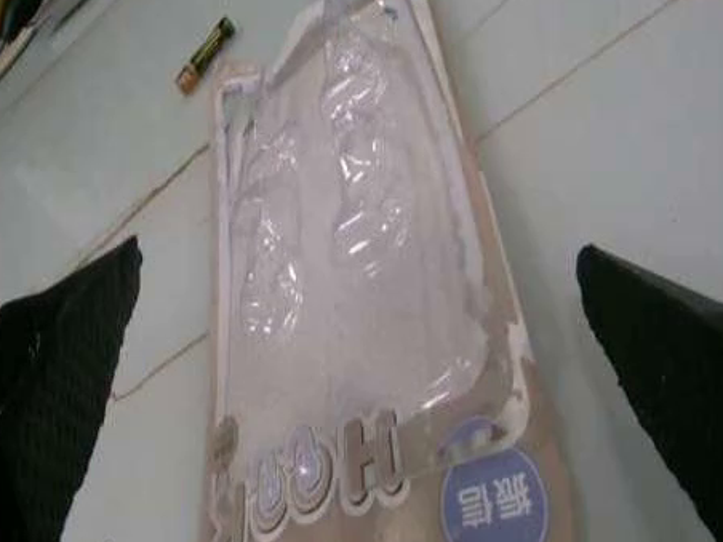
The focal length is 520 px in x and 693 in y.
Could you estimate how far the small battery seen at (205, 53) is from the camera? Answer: 0.298 m
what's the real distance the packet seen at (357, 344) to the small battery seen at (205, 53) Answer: 0.204 m
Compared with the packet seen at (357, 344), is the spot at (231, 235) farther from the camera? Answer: yes
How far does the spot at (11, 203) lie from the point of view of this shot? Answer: 0.416 m
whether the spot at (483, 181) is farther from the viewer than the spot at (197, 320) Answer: no
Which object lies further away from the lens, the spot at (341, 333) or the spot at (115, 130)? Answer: the spot at (115, 130)
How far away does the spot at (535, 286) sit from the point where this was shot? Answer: 0.141 m
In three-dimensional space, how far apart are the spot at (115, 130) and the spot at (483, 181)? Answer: 0.292 m
